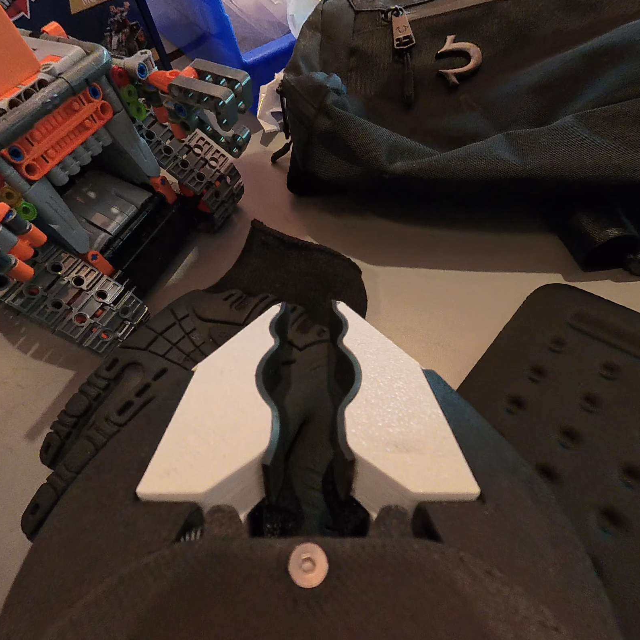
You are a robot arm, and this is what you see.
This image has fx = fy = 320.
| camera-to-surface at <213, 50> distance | 31 centimeters |
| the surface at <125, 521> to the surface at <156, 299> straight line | 19 centimeters |
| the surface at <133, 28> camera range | 28 centimeters |
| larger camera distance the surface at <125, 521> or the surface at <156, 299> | the surface at <156, 299> |
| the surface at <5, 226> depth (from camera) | 13 centimeters |
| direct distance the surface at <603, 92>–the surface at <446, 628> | 25 centimeters |
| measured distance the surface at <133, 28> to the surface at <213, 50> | 6 centimeters |
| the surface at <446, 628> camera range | 4 centimeters |
